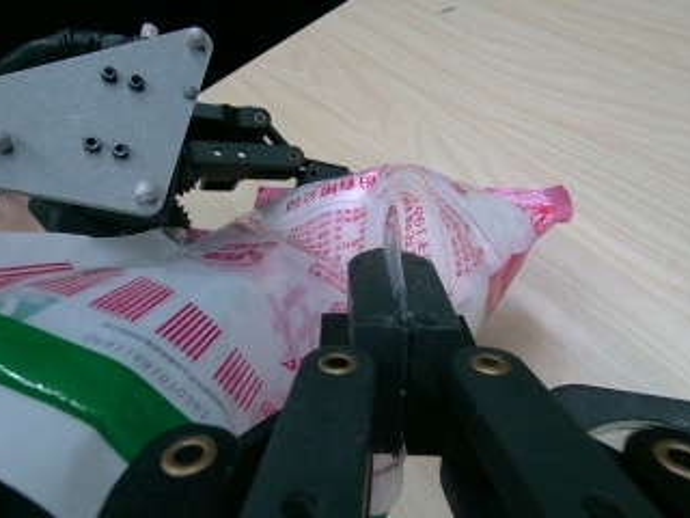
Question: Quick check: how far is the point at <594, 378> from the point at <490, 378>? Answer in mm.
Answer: Looks like 194 millimetres.

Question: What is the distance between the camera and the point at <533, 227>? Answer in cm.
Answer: Around 19.2 centimetres.

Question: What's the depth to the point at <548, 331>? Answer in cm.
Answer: The depth is 24.7 centimetres.

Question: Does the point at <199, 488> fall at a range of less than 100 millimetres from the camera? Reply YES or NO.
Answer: YES.

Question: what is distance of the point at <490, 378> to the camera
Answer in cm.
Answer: 6.7 centimetres or so.

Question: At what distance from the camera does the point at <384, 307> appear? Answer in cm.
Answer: The depth is 8.6 centimetres.

